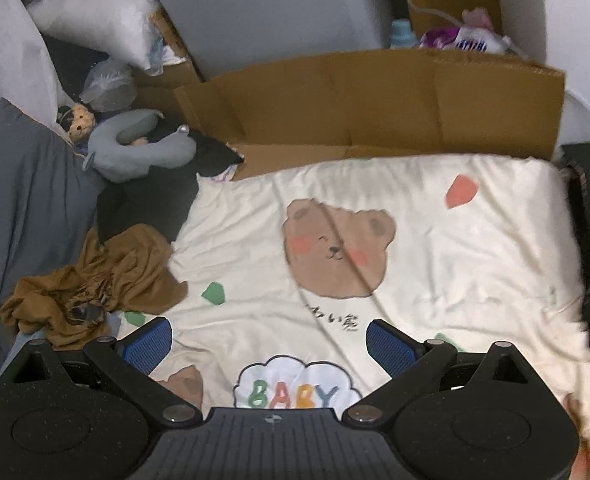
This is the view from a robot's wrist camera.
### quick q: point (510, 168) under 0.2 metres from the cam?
No

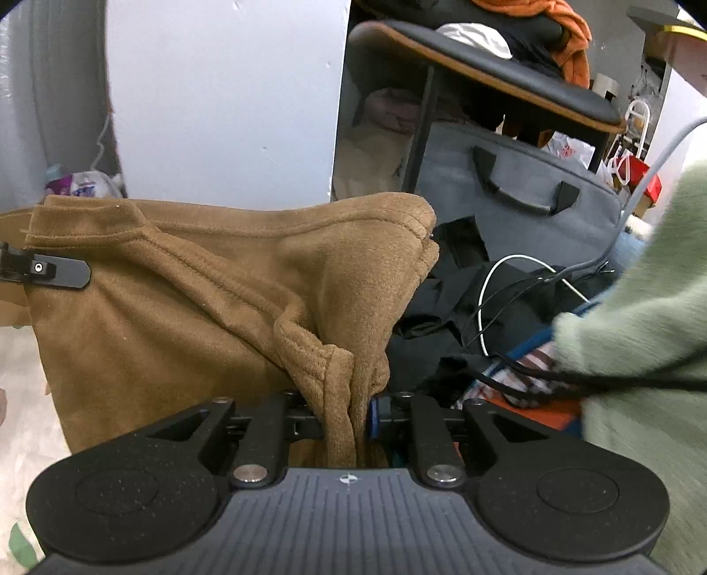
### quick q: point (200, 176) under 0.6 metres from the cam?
Yes

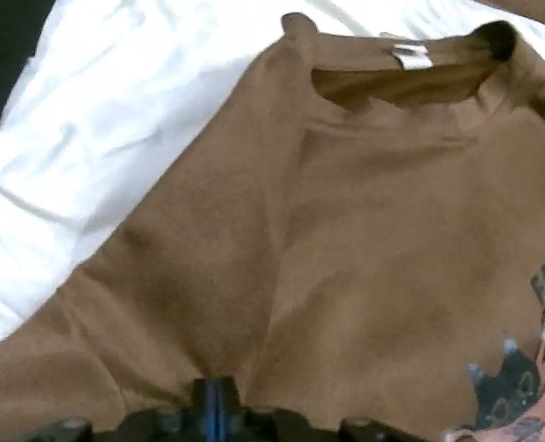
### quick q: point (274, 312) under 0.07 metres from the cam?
No

